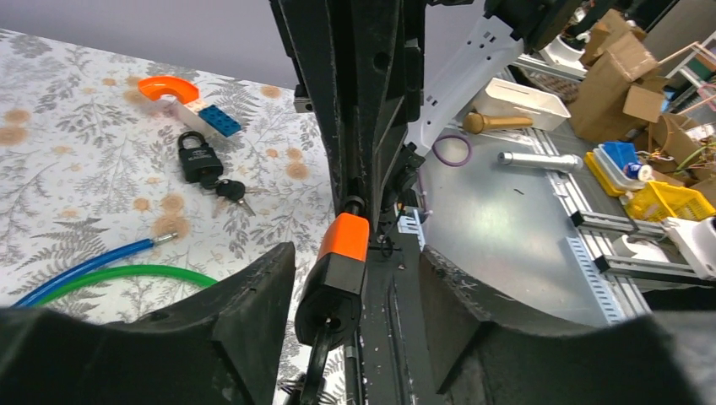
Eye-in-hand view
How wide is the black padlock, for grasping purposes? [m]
0.049 m

